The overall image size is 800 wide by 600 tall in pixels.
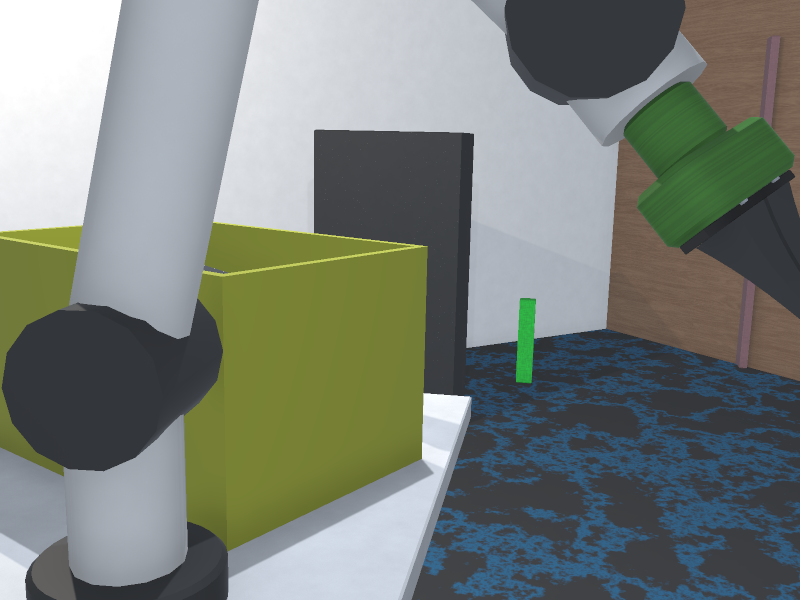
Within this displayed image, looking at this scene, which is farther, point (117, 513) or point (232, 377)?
point (232, 377)

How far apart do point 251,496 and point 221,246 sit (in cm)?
40.0

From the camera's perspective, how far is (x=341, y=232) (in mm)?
2939

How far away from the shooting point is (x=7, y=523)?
710 mm

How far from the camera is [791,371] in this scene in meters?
3.736

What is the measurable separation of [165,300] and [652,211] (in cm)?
30.0

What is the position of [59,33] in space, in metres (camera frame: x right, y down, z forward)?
(-1.188, -0.930, 2.961)

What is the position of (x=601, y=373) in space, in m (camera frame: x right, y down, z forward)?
(0.893, 0.326, 3.760)

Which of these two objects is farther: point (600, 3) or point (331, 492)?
point (331, 492)

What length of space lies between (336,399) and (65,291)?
0.862ft

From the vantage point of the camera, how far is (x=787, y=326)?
373.4 cm

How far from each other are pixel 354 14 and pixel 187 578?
10.779 feet

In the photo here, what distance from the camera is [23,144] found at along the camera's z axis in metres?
2.960

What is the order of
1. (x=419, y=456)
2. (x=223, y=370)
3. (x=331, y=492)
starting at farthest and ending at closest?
(x=419, y=456) > (x=331, y=492) > (x=223, y=370)

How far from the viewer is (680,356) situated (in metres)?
4.090

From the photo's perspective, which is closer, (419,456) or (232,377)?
(232,377)

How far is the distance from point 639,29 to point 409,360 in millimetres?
428

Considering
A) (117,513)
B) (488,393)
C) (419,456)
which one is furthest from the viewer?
(488,393)

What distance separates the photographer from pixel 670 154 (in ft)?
1.657

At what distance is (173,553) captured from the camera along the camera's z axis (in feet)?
1.867

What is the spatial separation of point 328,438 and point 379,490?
0.270ft

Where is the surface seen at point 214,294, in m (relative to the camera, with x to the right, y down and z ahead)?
(-0.139, -0.004, 0.637)

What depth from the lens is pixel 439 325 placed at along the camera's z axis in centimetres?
293.5
